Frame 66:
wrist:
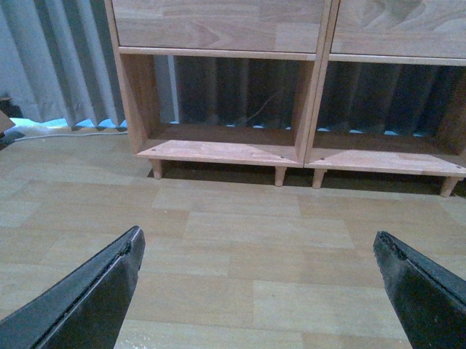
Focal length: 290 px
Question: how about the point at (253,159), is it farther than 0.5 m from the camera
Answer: yes

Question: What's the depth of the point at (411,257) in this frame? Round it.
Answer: It's about 0.08 m away.

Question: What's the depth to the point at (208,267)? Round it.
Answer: I'd say 0.75 m.

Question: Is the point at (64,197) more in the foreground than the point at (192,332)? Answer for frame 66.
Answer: no

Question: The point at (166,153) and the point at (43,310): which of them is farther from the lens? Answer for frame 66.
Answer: The point at (166,153) lies farther out.

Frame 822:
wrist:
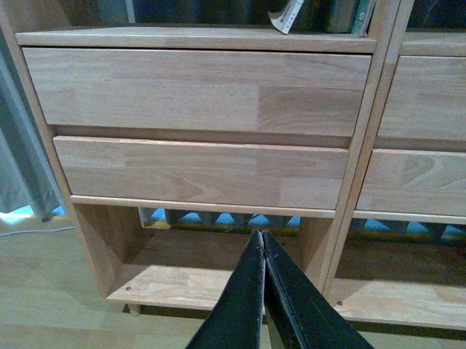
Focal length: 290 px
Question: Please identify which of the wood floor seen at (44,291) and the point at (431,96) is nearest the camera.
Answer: The nearer one is the point at (431,96).

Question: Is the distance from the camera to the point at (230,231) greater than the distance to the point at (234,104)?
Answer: yes

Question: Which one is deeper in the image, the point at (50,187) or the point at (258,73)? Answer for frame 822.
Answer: The point at (50,187), by depth.

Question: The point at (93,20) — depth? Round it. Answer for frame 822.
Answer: About 0.66 m.

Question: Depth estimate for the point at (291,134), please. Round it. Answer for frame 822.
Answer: It's 0.50 m away.

